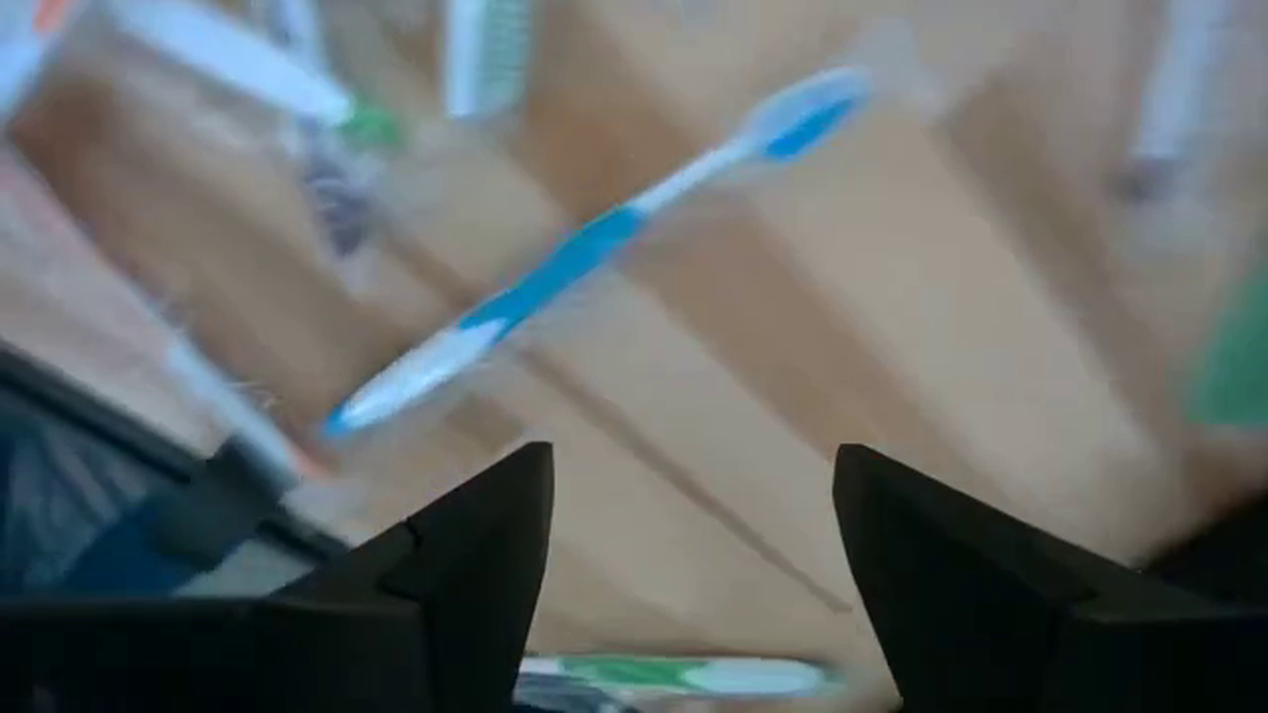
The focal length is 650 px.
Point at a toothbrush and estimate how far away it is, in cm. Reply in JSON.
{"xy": [795, 119], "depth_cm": 17.5}
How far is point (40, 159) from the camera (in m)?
0.165
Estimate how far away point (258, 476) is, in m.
0.209
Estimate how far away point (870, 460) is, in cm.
9.7
